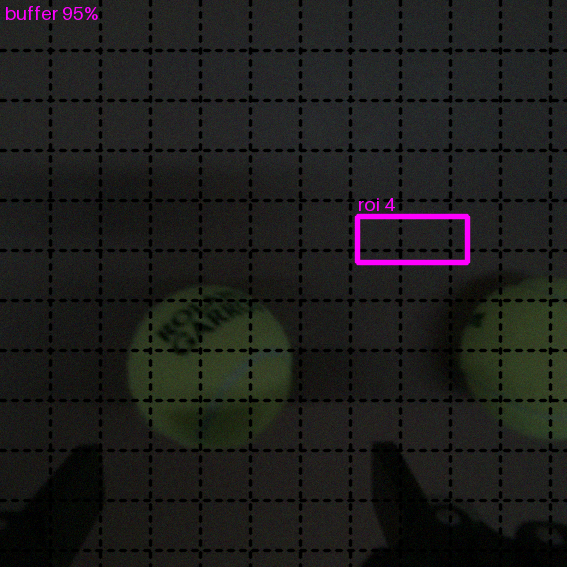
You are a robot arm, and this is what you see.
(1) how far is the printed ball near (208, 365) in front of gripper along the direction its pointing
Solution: About 0.2 inches, forward only.
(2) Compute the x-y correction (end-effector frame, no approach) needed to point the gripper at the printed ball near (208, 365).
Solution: Slide 0.4 inches left and 1.2 inches up.
